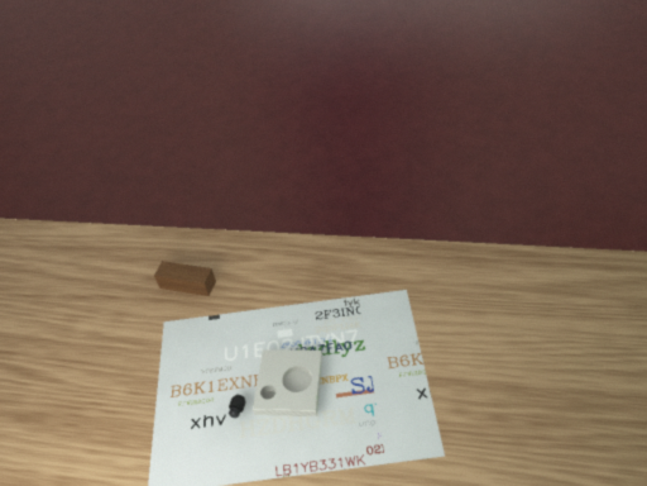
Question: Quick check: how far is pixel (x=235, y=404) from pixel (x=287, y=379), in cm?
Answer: roughly 10 centimeters

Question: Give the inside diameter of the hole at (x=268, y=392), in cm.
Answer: roughly 3 centimeters

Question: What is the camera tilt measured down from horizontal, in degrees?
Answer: roughly 47 degrees

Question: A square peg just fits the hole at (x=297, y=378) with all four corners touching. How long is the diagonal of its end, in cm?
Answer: roughly 5 centimeters

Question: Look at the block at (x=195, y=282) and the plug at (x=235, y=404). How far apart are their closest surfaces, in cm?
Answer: roughly 24 centimeters

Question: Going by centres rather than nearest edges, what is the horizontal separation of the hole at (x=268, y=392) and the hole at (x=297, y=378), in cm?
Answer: roughly 5 centimeters

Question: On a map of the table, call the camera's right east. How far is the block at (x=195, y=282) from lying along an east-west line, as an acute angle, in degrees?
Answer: roughly 15 degrees

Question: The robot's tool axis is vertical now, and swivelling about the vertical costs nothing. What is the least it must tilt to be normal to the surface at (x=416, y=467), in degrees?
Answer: roughly 0 degrees

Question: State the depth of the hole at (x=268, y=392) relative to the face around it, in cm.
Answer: roughly 2 centimeters

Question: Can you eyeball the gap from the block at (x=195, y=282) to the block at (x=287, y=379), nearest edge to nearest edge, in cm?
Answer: roughly 18 centimeters

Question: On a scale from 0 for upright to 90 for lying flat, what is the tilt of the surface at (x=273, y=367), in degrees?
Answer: roughly 90 degrees

